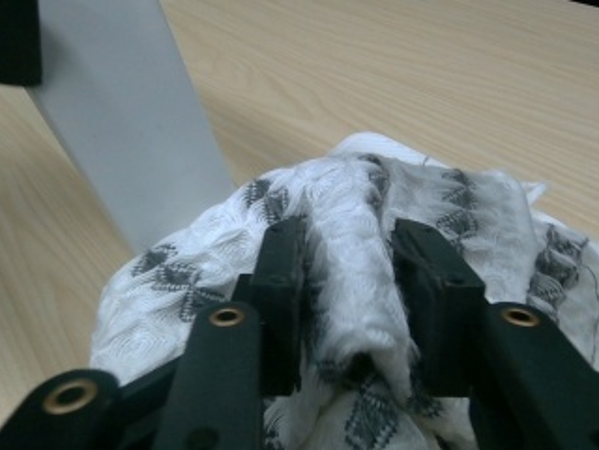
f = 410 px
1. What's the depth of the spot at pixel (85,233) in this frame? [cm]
19.9 centimeters.
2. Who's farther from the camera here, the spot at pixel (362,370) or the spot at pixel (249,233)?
The spot at pixel (249,233).
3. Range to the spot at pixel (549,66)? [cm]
31.4 centimeters.
